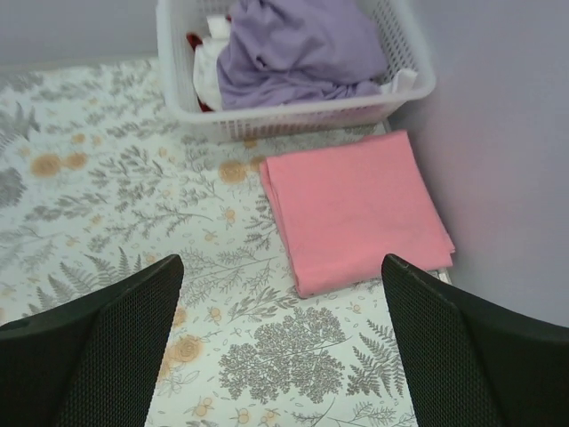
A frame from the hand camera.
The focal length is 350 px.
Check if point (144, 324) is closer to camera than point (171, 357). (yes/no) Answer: Yes
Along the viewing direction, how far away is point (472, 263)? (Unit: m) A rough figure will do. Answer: 0.44 m
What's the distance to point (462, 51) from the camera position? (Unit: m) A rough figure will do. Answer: 0.41 m
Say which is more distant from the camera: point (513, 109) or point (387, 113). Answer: Point (387, 113)
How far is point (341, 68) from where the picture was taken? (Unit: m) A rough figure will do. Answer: 0.45 m
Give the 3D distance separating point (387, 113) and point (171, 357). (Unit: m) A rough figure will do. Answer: 0.43 m
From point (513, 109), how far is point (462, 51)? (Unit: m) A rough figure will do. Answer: 0.11 m
